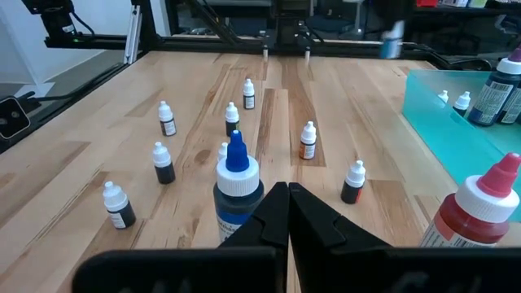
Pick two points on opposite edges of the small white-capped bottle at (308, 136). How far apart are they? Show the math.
Actual size ≈ 4.7 cm
Opposite edges: (306, 159), (310, 122)
Apparent size = sqrt((310 - 306)^2 + (159 - 122)^2) = 37 px
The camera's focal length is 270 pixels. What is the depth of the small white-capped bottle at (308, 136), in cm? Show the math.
Depth = focal length * actual size / apparent size = 270 * 4.7 / 37 = 34.3 cm
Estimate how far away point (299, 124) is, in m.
0.404
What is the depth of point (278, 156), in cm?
33.8
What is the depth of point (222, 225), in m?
0.181
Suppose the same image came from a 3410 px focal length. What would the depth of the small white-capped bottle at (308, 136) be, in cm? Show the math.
Depth = focal length * actual size / apparent size = 3410 * 4.7 / 37 = 433.2 cm
